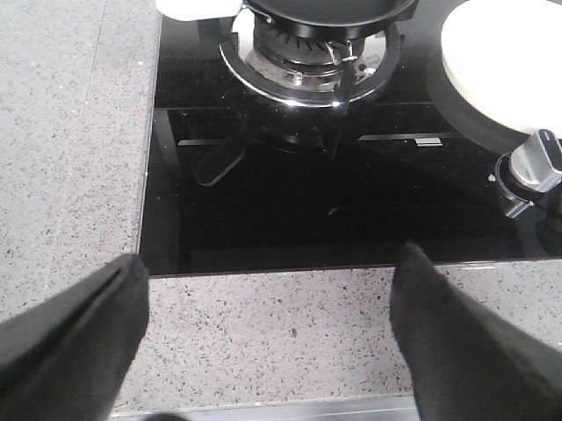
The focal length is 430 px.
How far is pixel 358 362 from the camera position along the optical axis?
28.5 cm

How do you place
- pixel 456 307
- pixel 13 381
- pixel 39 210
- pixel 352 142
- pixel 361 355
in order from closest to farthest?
pixel 13 381
pixel 456 307
pixel 361 355
pixel 39 210
pixel 352 142

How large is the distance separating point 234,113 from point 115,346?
1.024 feet

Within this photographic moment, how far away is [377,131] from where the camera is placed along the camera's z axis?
15.05 inches

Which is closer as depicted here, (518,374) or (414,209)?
(518,374)

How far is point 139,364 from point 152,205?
4.52 inches

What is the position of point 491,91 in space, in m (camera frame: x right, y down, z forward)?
(0.190, -0.090, 0.393)

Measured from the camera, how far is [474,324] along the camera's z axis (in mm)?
80

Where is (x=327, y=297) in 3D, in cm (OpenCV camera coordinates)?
(3.2, 7.6, 30.5)

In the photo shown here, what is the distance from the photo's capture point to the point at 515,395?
68mm

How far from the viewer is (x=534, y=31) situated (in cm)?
45.6

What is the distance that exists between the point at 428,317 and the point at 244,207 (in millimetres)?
249

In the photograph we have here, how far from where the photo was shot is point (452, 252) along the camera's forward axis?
32.6 centimetres

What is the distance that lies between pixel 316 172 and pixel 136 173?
0.146m

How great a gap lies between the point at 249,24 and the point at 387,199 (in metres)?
0.218

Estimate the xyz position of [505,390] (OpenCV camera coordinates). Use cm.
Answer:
(3.6, 3.2, 7.0)

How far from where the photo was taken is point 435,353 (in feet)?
0.296

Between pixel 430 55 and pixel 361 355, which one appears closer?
pixel 361 355

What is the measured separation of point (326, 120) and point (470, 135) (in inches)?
5.06

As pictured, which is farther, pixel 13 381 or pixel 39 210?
pixel 39 210

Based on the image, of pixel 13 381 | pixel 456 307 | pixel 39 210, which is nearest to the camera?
pixel 13 381

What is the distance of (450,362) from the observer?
0.085m

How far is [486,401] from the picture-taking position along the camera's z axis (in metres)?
0.074
